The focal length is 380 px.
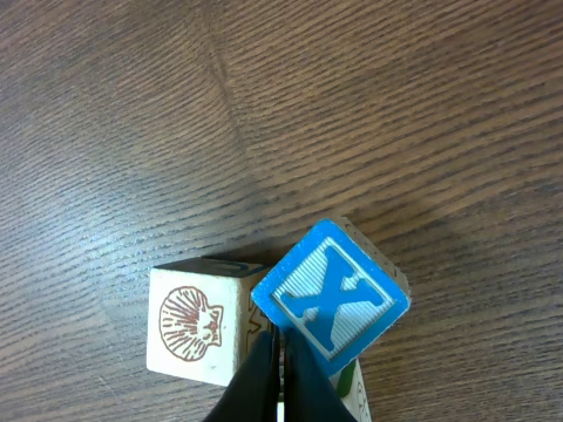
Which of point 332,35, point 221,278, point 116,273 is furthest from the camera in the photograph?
point 116,273

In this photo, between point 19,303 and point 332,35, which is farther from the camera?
point 19,303

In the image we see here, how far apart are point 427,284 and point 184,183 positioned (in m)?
0.090

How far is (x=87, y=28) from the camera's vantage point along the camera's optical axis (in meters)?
0.152

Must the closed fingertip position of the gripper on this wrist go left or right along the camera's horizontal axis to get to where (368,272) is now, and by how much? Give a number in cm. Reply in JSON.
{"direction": "right", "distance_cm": 2.1}

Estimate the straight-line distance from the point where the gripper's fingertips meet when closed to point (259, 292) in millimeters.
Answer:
15

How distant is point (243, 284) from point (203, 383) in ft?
0.191

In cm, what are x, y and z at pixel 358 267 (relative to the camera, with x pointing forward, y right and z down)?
(9.2, 1.9, 1.4)

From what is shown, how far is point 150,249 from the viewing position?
14.4 cm

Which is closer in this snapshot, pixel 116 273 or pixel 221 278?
pixel 221 278

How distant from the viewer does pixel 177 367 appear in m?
0.106

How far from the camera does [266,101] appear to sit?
13.1 centimetres

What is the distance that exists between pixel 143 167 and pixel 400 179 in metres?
0.094

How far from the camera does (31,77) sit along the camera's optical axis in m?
0.161

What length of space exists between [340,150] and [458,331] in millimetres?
66

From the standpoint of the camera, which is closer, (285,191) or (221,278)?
(221,278)

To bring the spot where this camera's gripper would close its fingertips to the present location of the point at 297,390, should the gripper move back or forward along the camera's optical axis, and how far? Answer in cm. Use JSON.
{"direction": "back", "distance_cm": 3.1}

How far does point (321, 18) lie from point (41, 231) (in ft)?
0.459

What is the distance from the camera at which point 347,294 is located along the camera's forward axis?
9.3 centimetres

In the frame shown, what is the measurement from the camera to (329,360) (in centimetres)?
9.4

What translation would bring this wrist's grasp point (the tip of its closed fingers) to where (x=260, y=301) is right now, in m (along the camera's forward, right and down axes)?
(0.004, -0.005, -0.011)

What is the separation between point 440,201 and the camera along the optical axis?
115mm

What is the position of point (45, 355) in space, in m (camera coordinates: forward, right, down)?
(0.159, -0.100, 0.061)

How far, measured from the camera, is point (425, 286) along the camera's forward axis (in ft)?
0.381

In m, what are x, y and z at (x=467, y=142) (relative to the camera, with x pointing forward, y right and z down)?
(0.113, 0.055, -0.020)

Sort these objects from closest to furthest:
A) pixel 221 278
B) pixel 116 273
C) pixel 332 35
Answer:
pixel 221 278 → pixel 332 35 → pixel 116 273
